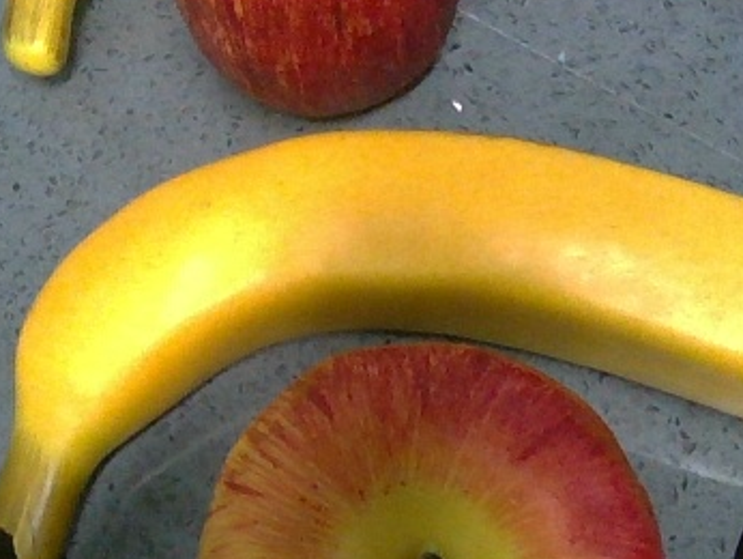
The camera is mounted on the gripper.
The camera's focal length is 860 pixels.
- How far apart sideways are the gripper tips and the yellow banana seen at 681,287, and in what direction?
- Roughly 61 mm right.
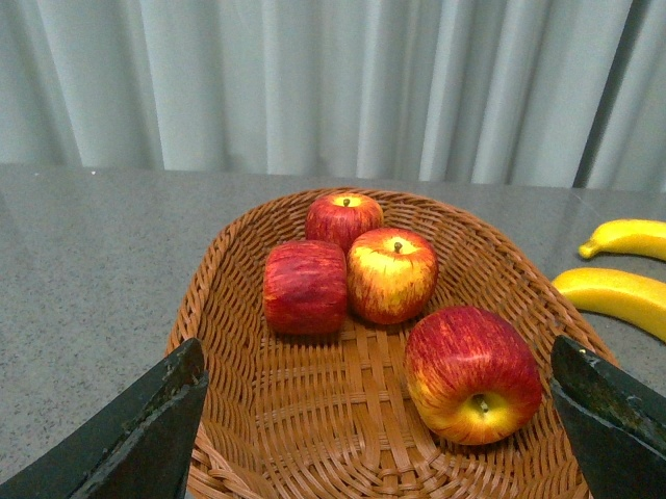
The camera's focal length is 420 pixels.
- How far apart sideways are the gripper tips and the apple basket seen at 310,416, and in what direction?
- Roughly 22 mm left.
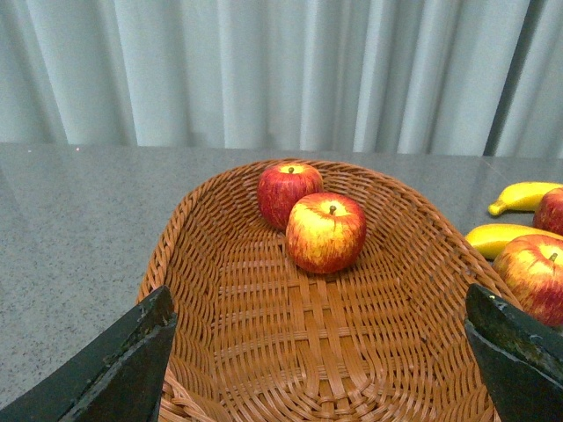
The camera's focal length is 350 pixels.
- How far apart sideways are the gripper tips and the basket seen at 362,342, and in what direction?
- Roughly 51 mm right.
